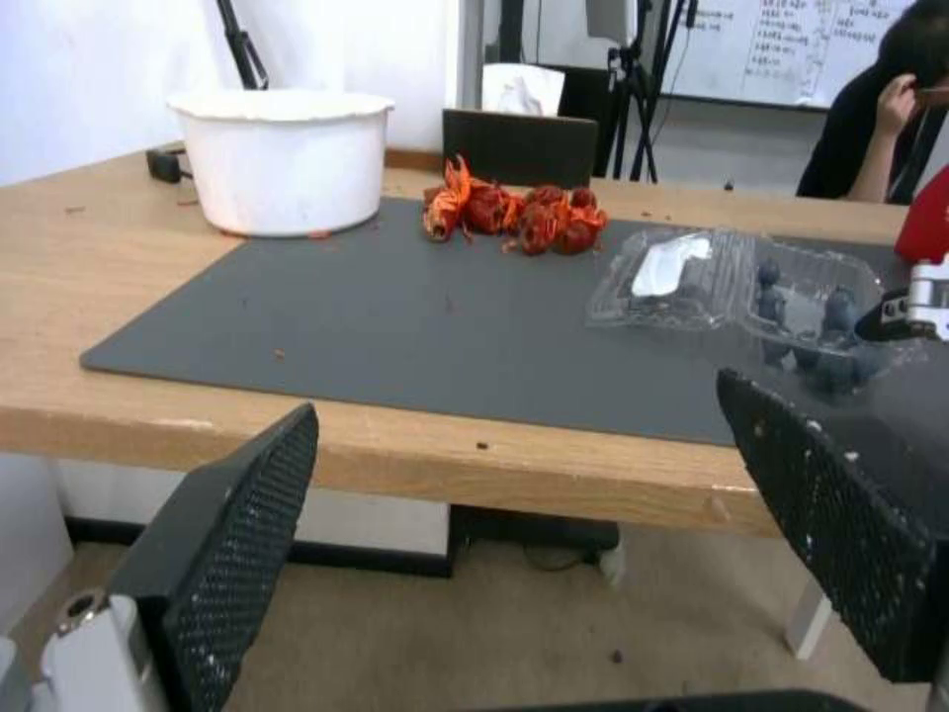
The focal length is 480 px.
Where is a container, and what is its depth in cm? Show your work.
Position in the image: (285, 159)
Endpoints: (190, 163), (383, 163)
Size in the image = 383 - 190 = 193 px
Physical size: about 18.6 cm
Depth = focal length * physical size / size in the image = 480 * 18.6 / 193 = 46.3 cm
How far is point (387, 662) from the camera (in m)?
1.035
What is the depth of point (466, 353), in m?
0.320
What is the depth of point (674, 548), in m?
1.319
